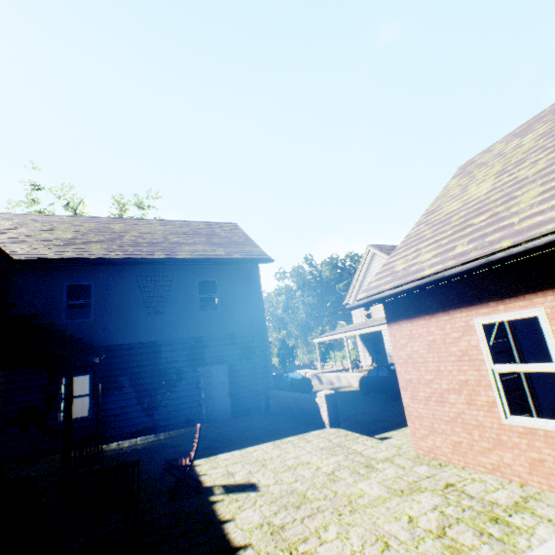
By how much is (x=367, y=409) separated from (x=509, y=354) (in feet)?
23.1

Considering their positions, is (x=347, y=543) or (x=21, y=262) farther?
(x=21, y=262)

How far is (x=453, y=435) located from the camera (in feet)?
18.2

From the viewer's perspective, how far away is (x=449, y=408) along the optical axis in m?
5.61

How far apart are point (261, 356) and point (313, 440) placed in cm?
632

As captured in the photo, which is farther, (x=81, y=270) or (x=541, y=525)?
(x=81, y=270)

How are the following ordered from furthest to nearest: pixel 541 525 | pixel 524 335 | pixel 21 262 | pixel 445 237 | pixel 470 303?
pixel 21 262
pixel 524 335
pixel 445 237
pixel 470 303
pixel 541 525

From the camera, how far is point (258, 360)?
14046mm

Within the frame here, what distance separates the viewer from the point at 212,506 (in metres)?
5.19

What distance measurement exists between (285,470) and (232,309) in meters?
8.70

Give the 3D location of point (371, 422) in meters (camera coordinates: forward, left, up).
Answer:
(11.40, -3.42, -5.27)

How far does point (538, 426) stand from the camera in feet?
14.1

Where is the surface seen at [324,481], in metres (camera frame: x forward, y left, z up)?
(5.57, -0.84, -3.62)

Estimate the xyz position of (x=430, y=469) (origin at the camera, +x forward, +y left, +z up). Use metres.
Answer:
(5.45, -2.67, -3.35)

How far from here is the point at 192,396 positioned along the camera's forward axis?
12.8 meters

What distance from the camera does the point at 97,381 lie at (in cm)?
1159

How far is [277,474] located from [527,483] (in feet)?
13.4

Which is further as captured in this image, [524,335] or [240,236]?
[240,236]

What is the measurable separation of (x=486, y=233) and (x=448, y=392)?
9.46 feet

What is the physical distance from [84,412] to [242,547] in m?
20.0

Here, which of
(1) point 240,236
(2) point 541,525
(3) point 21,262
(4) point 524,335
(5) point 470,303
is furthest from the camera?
(1) point 240,236

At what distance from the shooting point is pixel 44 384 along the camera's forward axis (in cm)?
1116

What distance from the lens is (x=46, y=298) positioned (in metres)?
11.9
